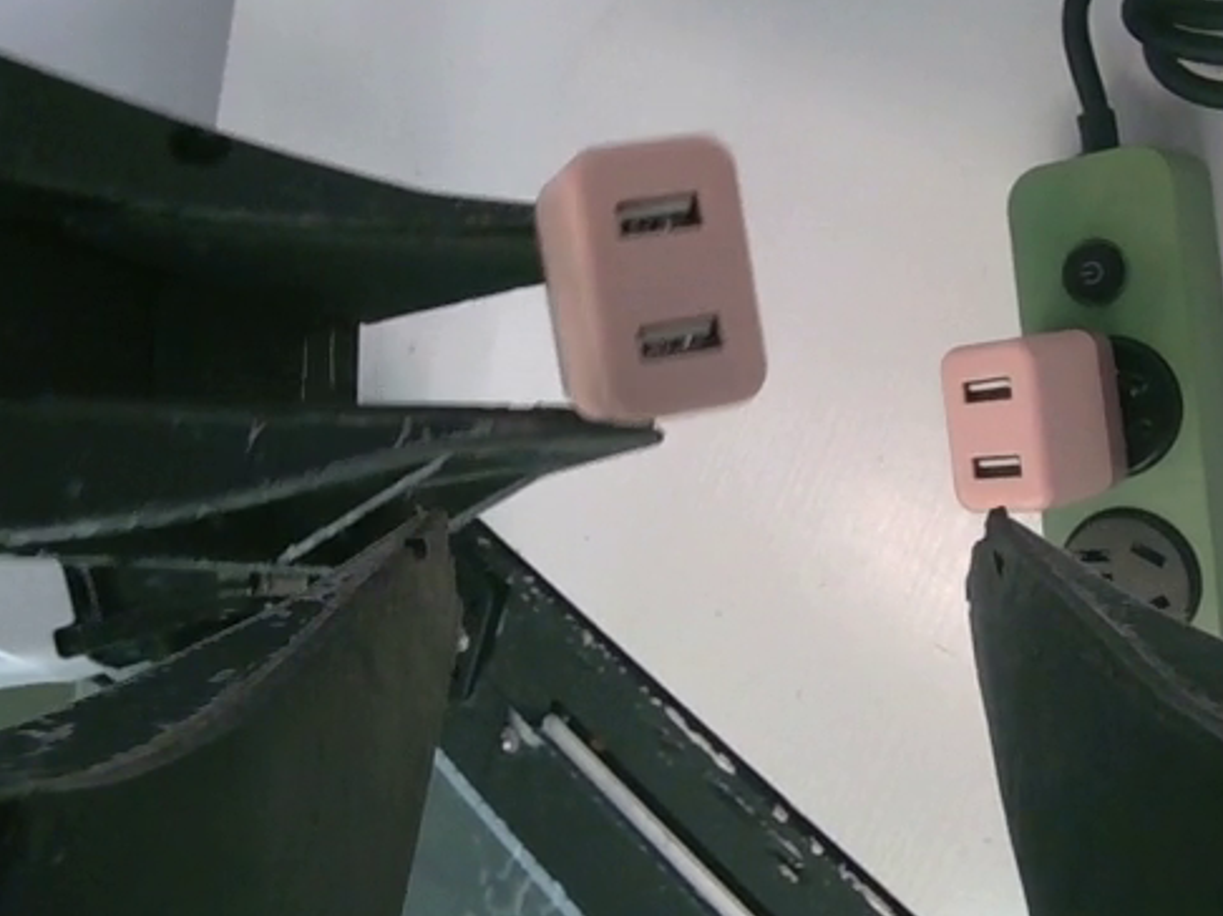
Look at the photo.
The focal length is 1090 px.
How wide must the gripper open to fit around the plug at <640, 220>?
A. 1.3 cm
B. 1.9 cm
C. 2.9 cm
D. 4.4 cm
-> C.
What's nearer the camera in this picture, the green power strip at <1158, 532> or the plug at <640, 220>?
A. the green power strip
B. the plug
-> B.
